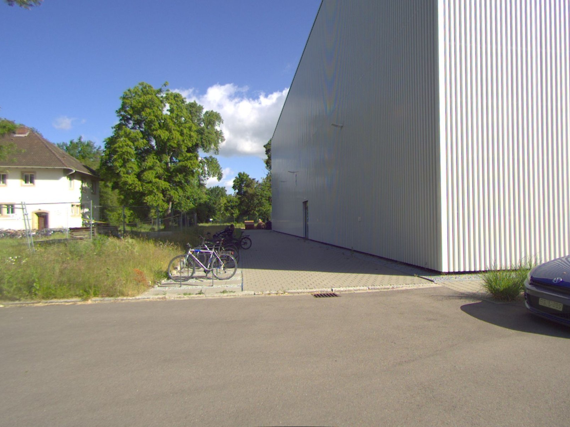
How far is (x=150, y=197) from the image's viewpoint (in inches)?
1643

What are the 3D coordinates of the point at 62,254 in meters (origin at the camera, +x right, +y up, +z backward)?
(-5.55, -0.98, -8.96)

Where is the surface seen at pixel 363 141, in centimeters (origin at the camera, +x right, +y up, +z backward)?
(322, 281, -1413)

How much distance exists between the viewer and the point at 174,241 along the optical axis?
1421 cm

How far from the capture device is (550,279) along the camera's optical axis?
4840 mm

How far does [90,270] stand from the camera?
24.5 feet

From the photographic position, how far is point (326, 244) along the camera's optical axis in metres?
19.3

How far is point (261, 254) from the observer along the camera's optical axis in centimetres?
1555

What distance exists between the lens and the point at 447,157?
29.0 feet

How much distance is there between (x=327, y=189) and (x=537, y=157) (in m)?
11.6

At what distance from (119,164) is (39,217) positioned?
1005 cm

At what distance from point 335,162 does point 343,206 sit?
8.38ft

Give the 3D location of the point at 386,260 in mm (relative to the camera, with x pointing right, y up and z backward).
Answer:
(3429, -1510, -11656)

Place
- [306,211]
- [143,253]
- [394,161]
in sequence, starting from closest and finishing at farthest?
1. [143,253]
2. [394,161]
3. [306,211]

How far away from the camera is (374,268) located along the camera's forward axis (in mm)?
10135

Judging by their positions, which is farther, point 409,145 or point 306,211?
point 306,211

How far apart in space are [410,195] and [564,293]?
6.01 m

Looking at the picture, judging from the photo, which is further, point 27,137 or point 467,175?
point 27,137

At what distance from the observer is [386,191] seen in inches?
475

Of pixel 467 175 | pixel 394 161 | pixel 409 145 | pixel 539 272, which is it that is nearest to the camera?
pixel 539 272

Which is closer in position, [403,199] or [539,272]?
[539,272]

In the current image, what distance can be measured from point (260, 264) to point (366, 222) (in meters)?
4.75

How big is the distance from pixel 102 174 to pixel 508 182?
4597 centimetres
